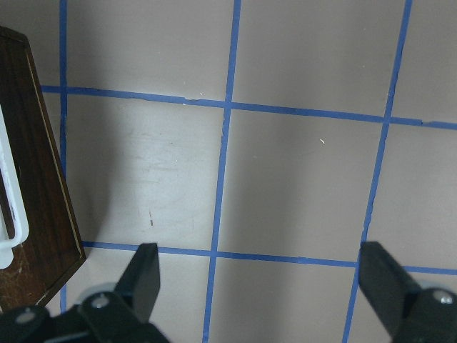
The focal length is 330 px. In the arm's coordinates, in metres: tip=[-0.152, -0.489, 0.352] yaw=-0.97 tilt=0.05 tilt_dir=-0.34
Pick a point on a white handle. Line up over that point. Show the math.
White handle: pixel (7, 163)
Where the gripper would land: (238, 155)
Gap right in the picture ≈ -0.232 m
Gap up in the picture ≈ 0.017 m (measured parallel to the ground, though from here the point appears below the landing spot)
Picture right, in the arm's axes = (cos(yaw), sin(yaw)) = (cos(-0.97), sin(-0.97)) = (0.565, -0.825)
Picture up, in the arm's axes = (-sin(yaw), cos(yaw)) = (0.825, 0.565)
Move = gap right · picture right + gap up · picture up = -0.232 · (0.565, -0.825) + 0.017 · (0.825, 0.565) = (-0.117, 0.201) m
New position = tip + move = (-0.152, -0.489) + (-0.117, 0.201) = (-0.269, -0.288) m
Distance to move = √((-0.117)² + 0.201²) = 0.233 m
Already lined up (within 0.02 m)? 0.233 ≥ 0.02, so no
